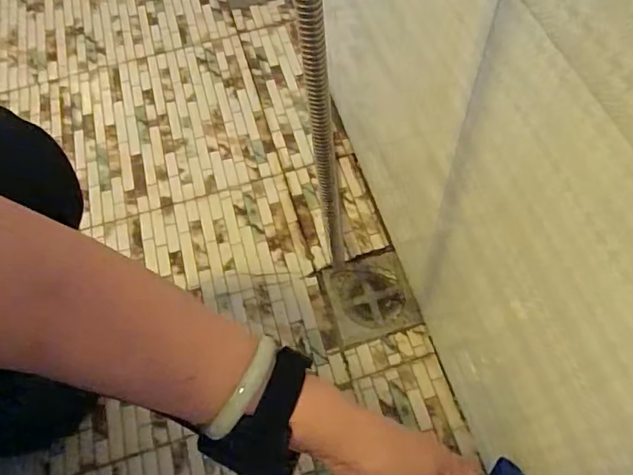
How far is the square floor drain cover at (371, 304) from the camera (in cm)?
63.4
